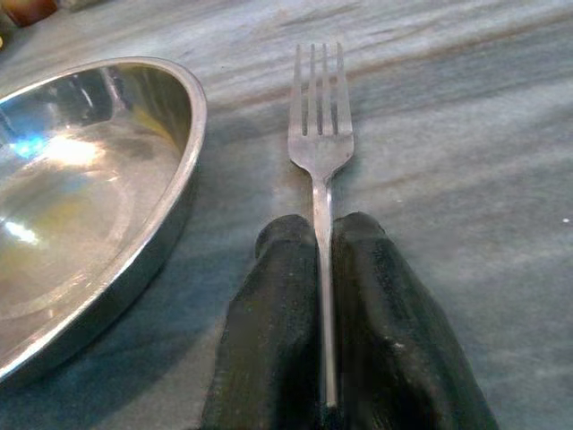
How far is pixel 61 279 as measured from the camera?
12.6 centimetres

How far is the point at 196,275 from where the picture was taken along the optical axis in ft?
0.364

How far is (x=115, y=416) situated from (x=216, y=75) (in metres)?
0.163

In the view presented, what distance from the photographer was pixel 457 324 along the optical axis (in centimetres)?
8.2

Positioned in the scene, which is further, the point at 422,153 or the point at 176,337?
the point at 422,153

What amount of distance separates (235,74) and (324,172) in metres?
0.099

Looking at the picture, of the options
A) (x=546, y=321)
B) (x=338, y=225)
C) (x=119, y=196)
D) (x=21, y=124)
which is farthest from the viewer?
(x=21, y=124)

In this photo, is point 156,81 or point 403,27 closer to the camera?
point 156,81

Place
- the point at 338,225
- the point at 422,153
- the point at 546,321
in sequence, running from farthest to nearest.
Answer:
the point at 422,153 > the point at 338,225 > the point at 546,321

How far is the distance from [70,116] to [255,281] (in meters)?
0.155

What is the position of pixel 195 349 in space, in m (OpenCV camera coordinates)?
(-0.024, 0.037, 0.096)

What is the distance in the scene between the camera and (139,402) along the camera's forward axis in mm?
91

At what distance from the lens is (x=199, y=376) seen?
3.59 inches

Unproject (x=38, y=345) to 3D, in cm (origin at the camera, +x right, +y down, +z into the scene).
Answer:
(-5.1, 2.8, 7.4)

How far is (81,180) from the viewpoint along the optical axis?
0.530 feet

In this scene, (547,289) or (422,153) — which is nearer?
(547,289)

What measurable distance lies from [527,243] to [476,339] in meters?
0.030

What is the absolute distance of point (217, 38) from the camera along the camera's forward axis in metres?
0.233

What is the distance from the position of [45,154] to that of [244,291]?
0.160m

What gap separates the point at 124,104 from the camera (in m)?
0.163

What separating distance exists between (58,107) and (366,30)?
15.7 cm

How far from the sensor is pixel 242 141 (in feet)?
0.488

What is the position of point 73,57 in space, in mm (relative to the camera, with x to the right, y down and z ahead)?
(-168, -120, 287)
